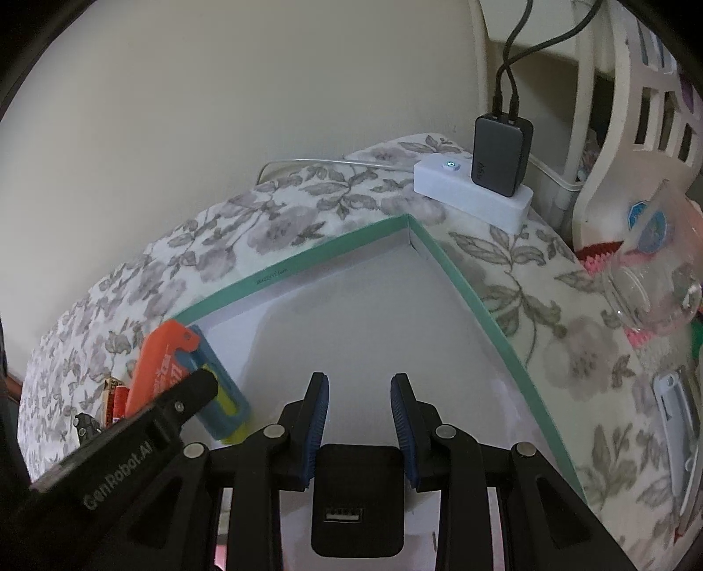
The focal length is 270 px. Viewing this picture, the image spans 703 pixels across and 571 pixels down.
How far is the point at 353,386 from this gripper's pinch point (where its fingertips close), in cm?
3.3

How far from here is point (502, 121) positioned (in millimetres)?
142

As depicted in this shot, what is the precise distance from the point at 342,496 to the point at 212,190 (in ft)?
1.379

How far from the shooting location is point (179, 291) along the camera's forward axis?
0.816 feet

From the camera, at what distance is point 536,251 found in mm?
190

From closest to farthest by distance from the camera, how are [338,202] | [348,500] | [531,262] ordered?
1. [348,500]
2. [531,262]
3. [338,202]

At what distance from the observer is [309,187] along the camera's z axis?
0.297 meters

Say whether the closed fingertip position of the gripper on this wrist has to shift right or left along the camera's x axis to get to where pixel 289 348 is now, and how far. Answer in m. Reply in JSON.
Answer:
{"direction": "left", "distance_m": 0.048}

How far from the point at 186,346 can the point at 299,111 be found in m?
0.336

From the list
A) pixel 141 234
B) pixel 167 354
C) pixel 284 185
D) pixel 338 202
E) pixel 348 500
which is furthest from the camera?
pixel 141 234

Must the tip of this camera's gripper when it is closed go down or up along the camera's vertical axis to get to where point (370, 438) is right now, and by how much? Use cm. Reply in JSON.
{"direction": "down", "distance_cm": 3.7}

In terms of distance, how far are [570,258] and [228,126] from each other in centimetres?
43.0

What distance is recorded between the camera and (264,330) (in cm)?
19.5

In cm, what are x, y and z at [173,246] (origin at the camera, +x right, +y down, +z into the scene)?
(-25.5, -8.8, 30.7)

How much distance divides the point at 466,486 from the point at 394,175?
0.984ft

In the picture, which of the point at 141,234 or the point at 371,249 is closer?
the point at 371,249

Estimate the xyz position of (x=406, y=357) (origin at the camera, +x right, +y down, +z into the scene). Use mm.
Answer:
(31, 30, 164)

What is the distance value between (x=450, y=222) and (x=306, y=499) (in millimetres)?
239

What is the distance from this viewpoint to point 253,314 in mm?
206

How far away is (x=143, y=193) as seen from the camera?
0.300 m

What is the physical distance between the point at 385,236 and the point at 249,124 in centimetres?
27.5

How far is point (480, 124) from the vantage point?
152 millimetres

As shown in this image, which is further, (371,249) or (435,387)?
(371,249)

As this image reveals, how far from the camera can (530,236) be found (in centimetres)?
19.9

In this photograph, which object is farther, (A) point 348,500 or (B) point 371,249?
(B) point 371,249

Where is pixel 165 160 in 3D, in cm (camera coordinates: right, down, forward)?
(-28.1, -21.9, 27.9)

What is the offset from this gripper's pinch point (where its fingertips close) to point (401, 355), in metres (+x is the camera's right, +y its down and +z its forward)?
(0.027, -0.008, 0.035)
